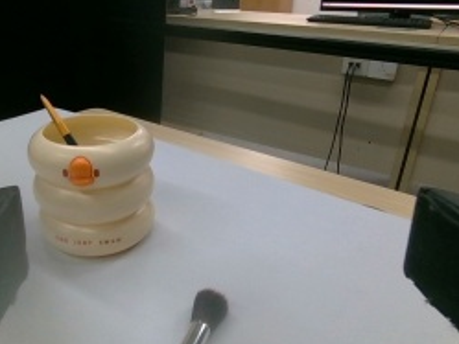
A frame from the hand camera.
The small makeup brush @ (209, 311) is how far from the camera? Use inches. Leave out the unit. 10.5
open gripper how much for the cup @ (94, 173)? Use inches. Leave out the unit. 3.7
What's the z-distance of the cup @ (94, 173) from the camera? Use inches. Leave out the unit. 11.5
